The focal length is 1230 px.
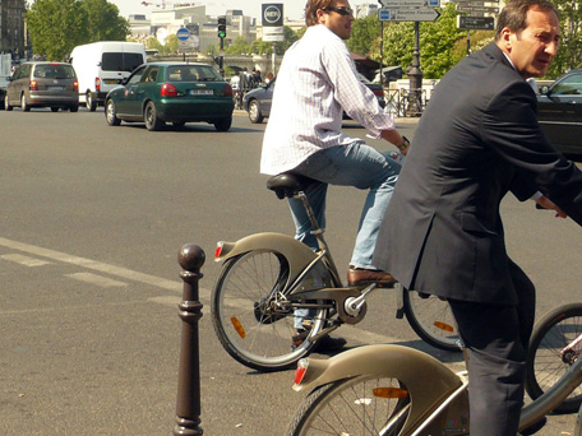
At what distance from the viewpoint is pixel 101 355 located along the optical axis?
6.23m

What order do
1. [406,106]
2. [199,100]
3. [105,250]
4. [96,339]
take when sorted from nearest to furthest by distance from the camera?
[96,339] → [105,250] → [199,100] → [406,106]

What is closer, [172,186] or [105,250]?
[105,250]

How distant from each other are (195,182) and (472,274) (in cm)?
1176

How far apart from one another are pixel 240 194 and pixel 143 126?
48.8 ft

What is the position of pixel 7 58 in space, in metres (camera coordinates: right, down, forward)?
(-12.23, -6.92, 53.20)

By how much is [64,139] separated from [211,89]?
3.95m

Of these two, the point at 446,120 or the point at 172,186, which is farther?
the point at 172,186

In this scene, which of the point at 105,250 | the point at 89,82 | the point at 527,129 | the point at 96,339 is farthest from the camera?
the point at 89,82

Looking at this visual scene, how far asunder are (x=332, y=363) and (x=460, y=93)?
2.91ft

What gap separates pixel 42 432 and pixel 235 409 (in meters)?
0.82

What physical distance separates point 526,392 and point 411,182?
5.86 ft

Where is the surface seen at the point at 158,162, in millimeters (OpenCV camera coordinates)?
(-1950, -826, 18238)

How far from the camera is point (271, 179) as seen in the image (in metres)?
6.08

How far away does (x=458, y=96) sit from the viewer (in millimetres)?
3563

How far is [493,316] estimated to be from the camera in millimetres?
3649

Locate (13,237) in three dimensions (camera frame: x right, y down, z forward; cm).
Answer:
(-231, 16, 1038)

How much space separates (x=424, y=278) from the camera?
11.8 feet

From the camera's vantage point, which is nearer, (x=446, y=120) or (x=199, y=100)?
(x=446, y=120)

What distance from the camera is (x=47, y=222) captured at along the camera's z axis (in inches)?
447

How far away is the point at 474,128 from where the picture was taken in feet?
11.5

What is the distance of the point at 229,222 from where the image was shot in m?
11.4

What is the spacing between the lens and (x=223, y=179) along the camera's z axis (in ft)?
51.7
